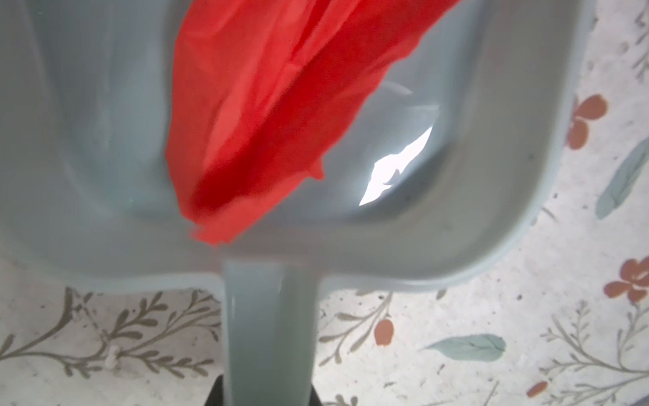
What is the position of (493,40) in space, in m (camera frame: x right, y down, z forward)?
(0.041, -0.038, 0.088)

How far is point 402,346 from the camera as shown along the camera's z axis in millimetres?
111

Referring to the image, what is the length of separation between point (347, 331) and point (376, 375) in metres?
0.023

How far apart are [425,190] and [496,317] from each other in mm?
56

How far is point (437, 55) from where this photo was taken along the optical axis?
3.44 inches

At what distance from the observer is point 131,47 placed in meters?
0.067

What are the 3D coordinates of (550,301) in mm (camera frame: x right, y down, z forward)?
(76, 33, 119)

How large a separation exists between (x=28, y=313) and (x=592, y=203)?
18.1cm

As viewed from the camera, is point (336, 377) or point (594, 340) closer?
point (336, 377)

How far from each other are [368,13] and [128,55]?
5.7 cm

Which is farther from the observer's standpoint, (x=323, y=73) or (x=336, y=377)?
(x=336, y=377)

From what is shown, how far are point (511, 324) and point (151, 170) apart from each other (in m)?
0.130

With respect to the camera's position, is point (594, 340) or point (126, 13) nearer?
point (126, 13)

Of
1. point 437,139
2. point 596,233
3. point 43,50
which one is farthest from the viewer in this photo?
point 596,233

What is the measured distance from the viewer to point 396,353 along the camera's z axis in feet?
0.366

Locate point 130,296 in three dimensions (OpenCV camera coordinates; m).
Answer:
(-0.062, 0.028, 0.082)

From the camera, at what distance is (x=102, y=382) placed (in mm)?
88

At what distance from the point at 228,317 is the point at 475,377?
10.5 cm

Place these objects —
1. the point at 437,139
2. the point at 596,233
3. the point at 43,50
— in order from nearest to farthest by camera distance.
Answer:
the point at 43,50 < the point at 437,139 < the point at 596,233

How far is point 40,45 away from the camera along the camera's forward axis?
0.060 metres

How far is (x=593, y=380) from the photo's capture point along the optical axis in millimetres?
136

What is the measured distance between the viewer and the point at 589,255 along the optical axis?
0.382 feet

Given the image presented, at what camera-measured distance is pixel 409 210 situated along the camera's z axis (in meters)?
0.094
